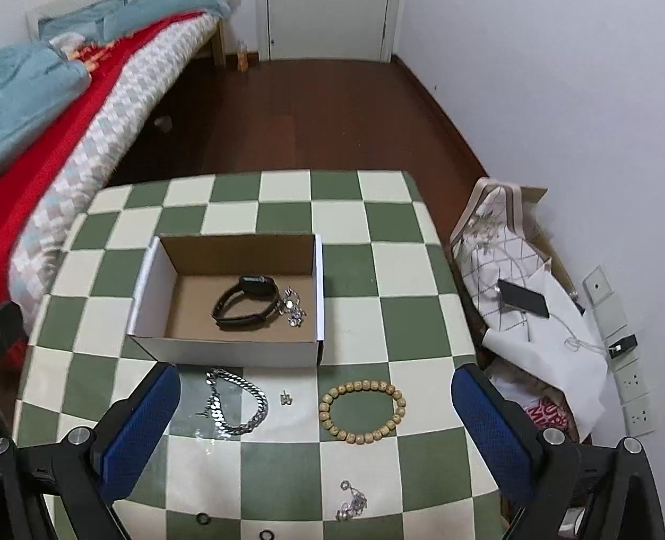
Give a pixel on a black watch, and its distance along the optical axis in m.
<245, 301>, 0.361 m
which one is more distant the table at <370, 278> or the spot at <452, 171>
spot at <452, 171>
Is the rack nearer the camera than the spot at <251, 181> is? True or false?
Not in the image
